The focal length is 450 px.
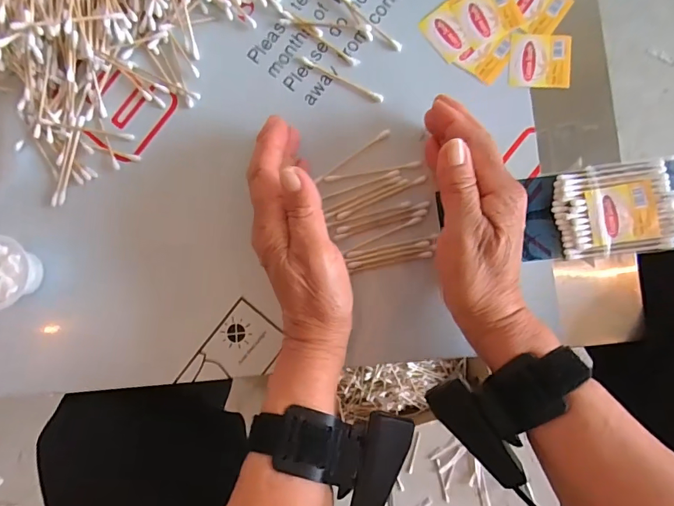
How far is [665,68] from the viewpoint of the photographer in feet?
2.54

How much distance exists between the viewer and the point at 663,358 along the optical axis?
0.30 m

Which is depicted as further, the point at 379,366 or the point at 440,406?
the point at 379,366

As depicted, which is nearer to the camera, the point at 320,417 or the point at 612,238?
the point at 320,417

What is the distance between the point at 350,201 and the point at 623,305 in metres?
0.21

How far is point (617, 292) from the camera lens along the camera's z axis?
321mm

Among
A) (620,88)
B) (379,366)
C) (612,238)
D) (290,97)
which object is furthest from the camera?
(620,88)

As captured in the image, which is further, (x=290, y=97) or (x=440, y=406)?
(x=290, y=97)

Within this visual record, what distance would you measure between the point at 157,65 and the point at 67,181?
0.12 meters

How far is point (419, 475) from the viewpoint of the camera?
2.473 feet

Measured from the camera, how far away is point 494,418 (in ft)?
0.88

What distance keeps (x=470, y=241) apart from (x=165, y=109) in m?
0.26

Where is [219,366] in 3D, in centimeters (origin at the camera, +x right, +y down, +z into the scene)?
(-8.9, 8.7, 34.1)

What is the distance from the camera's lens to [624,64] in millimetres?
803

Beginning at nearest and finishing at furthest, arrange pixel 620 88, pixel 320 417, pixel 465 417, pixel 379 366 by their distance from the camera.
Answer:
pixel 320 417 < pixel 465 417 < pixel 379 366 < pixel 620 88

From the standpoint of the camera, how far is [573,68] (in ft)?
1.09

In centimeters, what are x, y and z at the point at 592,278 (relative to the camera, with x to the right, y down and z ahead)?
(18.2, 1.9, 32.1)

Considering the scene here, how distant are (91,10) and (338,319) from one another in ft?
0.96

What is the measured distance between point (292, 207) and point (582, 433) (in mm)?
196

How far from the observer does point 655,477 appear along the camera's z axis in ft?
0.70

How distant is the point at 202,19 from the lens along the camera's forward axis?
353mm

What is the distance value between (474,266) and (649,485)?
130 mm

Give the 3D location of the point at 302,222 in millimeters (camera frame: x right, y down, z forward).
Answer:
(-20, -17, 259)
